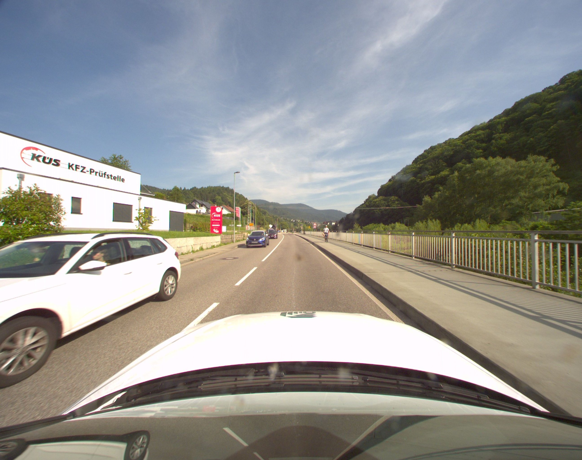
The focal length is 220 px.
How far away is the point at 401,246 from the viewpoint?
1044 cm

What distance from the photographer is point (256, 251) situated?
15.9m

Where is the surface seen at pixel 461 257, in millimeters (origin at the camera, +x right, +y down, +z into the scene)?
(6176, 1064, 8105)

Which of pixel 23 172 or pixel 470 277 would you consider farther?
pixel 23 172

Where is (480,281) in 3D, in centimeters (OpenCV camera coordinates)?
(443, 124, 519)

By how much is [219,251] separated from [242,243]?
30.7 feet

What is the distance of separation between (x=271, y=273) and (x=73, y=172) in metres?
20.6

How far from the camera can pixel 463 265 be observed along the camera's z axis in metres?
6.50

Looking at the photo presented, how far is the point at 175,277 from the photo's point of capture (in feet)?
17.2

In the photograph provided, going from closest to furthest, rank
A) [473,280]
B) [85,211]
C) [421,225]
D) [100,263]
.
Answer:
1. [100,263]
2. [473,280]
3. [85,211]
4. [421,225]

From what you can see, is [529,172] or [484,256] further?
[529,172]

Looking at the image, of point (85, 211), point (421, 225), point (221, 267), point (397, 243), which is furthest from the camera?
point (421, 225)

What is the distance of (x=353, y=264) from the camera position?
7.99 m

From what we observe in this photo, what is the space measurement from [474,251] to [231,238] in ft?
72.8

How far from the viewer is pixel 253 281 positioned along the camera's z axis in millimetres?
6609

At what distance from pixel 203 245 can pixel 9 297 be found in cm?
1496

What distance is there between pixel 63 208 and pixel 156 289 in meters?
7.42

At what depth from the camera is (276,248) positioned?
739 inches

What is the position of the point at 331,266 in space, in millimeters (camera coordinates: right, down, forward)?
(1542, 1536, 9096)

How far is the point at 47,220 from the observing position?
774 centimetres

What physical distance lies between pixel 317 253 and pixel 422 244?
267 inches

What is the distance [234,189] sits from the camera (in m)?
25.4

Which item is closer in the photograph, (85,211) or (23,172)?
(23,172)
